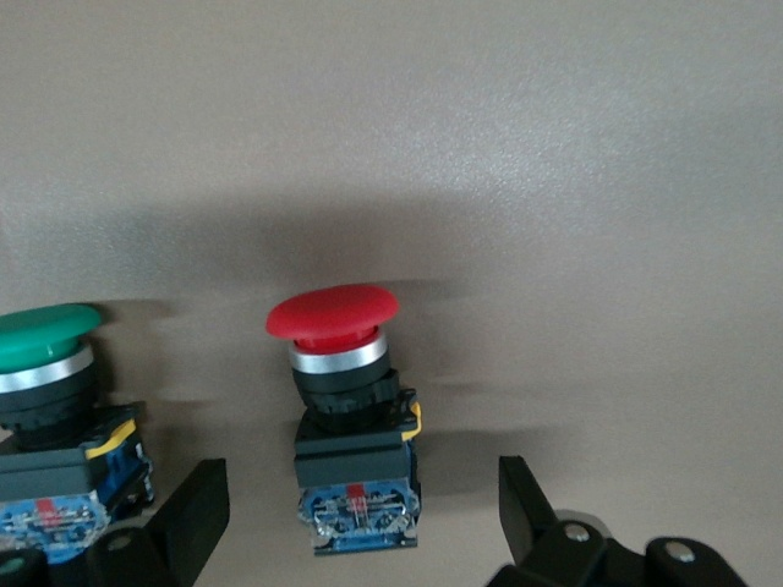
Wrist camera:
<question>Suppose I flip the picture like a mirror. Where does the red button at pixel <333, 318> land relative to the green-capped button at pixel <39, 336>: right or left?</question>
<answer>left</answer>
<question>If the image were flipped left-to-right, on which side of the green-capped button at pixel <39, 336> would the red button at pixel <333, 318> be, right or left?</question>
<answer>left</answer>
